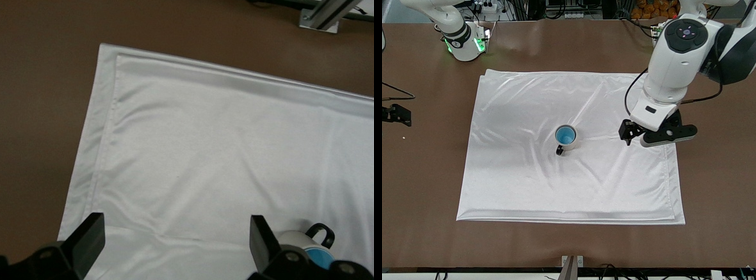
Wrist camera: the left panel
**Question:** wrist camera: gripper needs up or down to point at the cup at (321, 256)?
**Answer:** Down.

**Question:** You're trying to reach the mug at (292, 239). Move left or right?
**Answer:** Right.

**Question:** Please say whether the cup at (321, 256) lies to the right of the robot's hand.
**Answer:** Yes.

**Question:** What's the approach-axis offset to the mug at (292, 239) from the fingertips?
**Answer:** 11 in.

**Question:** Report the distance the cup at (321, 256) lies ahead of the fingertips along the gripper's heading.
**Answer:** 9 in.

